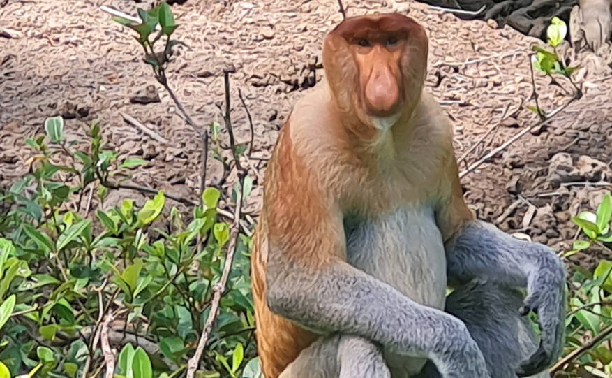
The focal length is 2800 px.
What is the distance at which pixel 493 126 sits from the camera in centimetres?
1267

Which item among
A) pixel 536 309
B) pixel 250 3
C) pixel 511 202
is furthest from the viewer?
pixel 250 3

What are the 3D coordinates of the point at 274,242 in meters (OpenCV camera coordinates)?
(-0.08, 0.14, 7.25)

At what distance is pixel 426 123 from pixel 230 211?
3.02 metres

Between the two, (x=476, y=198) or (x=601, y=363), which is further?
(x=476, y=198)

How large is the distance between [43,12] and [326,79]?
24.0 ft

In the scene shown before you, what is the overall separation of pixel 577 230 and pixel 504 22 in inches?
199

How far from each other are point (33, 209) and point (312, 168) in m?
2.70

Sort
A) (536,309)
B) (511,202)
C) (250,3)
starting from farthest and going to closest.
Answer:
1. (250,3)
2. (511,202)
3. (536,309)

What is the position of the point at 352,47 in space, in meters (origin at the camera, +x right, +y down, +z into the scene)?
(0.11, -0.35, 6.88)

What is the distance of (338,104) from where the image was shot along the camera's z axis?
711 centimetres

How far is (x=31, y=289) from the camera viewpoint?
30.1 ft

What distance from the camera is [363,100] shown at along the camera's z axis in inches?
271

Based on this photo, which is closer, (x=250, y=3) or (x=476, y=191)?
(x=476, y=191)

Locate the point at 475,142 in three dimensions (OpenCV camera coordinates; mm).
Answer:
(750, -207, 12371)

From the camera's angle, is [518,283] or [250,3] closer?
[518,283]

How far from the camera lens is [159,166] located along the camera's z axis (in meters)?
11.7

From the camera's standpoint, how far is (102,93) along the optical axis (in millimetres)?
12801

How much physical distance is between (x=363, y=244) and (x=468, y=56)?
6630 millimetres

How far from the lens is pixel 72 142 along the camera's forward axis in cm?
1191

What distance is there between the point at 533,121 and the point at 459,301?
4681 mm

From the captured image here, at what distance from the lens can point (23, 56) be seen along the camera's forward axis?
13.5 m

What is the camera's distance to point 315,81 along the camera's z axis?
13303 mm
